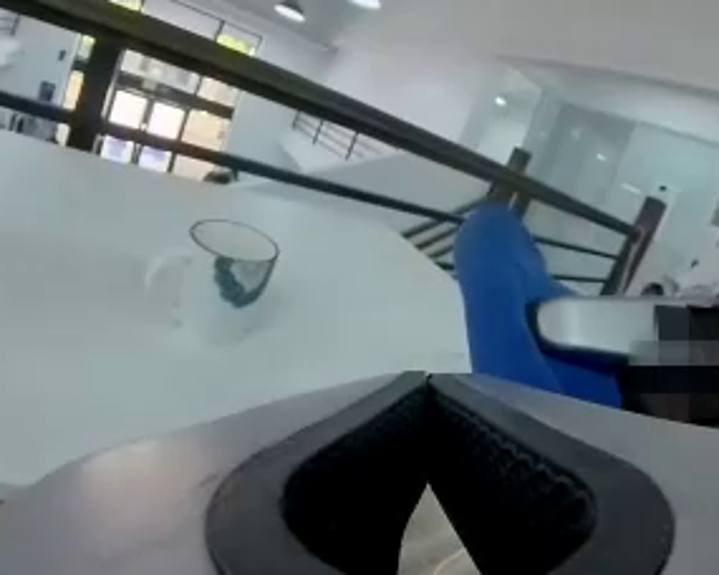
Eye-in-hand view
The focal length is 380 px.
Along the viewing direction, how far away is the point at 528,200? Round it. 143 cm.
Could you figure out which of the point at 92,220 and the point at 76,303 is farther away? The point at 92,220.
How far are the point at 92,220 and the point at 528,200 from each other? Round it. 145 cm.
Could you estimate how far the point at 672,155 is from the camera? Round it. 340 cm.
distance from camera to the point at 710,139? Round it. 301 cm.
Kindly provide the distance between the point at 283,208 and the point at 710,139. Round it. 486 cm.
